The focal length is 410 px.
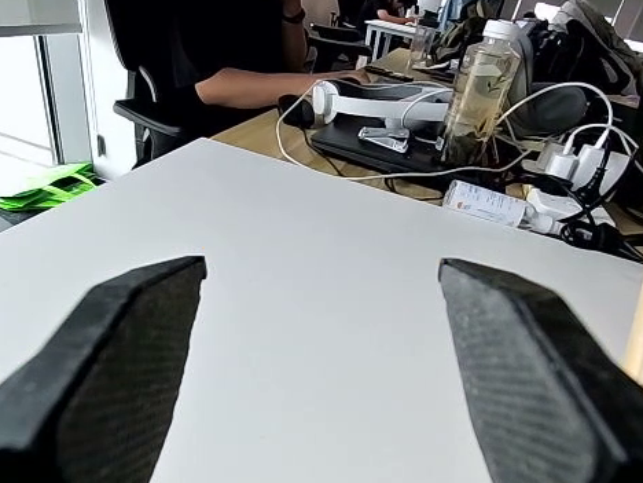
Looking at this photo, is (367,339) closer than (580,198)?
Yes

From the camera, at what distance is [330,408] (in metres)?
0.240

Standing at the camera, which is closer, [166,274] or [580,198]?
[166,274]

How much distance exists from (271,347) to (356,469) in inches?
3.76

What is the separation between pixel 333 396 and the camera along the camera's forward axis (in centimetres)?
24.8

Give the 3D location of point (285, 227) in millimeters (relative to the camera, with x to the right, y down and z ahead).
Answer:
(-37, -14, 420)

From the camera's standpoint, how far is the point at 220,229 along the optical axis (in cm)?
39.8

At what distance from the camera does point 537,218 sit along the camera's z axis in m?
0.511

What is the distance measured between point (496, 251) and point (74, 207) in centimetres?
42.4

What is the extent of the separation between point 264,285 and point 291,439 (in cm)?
13.6

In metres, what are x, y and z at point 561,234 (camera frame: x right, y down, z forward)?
(0.287, -0.008, 0.499)

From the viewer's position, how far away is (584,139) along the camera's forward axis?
59.1 centimetres

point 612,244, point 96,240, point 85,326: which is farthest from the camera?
point 612,244

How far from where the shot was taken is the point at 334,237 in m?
0.419

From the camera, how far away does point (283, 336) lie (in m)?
0.285

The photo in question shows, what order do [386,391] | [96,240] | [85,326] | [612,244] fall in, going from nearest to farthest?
[85,326] < [386,391] < [96,240] < [612,244]

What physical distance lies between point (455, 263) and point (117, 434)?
71 mm

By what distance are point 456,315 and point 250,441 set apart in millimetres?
170

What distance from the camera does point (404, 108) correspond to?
664mm

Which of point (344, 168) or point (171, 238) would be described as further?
point (344, 168)

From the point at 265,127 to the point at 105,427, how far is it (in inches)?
27.91

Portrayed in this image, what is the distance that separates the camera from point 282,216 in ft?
1.443

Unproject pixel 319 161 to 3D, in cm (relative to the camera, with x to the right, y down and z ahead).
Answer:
(-0.3, -11.9, 62.5)
